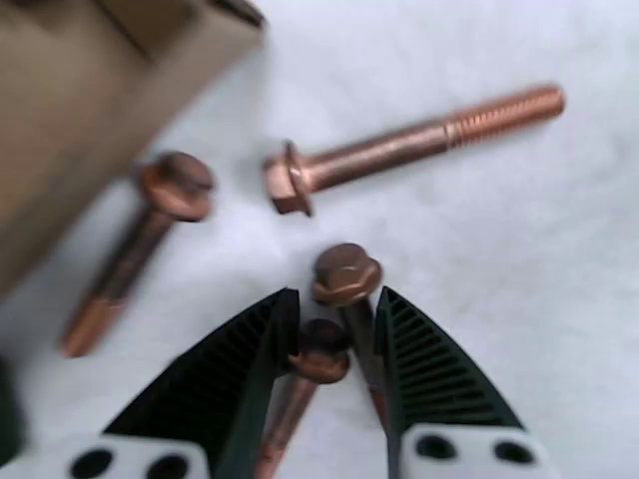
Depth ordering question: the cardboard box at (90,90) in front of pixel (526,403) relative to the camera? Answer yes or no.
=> Yes
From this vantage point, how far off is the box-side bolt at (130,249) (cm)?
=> About 12.2 centimetres
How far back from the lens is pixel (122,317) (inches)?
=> About 5.6 inches
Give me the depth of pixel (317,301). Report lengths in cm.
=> About 12.9 centimetres
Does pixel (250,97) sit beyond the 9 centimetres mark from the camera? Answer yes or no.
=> Yes
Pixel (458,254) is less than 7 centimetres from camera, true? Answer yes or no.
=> No
